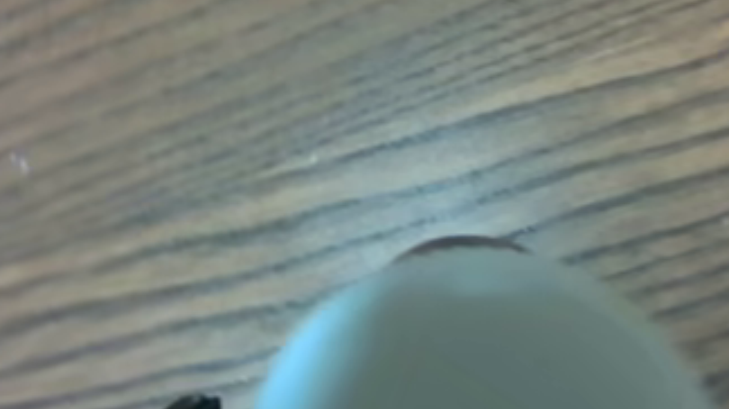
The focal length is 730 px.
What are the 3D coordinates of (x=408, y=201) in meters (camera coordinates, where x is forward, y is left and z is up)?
(0.162, -0.010, 0.001)

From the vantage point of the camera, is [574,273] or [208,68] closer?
[574,273]

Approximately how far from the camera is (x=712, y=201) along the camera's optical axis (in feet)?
0.499

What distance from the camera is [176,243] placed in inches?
6.60

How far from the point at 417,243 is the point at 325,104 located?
0.130 ft

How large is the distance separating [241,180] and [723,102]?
0.362ft

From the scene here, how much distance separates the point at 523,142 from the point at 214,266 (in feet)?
0.242

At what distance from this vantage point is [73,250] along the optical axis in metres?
0.171

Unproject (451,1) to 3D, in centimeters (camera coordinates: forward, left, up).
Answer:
(17.3, -2.1, 4.9)

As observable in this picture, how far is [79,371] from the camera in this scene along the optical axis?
16.4cm

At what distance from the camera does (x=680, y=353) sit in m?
0.146

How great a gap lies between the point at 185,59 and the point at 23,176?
0.152 ft

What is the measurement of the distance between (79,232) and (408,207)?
0.075 meters

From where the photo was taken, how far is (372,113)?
169 millimetres

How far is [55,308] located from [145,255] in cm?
2.3

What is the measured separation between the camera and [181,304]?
16.4cm

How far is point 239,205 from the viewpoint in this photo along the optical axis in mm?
168

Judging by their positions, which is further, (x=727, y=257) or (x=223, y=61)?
(x=223, y=61)

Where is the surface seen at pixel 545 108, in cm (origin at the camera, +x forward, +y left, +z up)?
(16.3, -4.1, 2.2)

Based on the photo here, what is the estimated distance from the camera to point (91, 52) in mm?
184

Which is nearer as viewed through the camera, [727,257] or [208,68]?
[727,257]
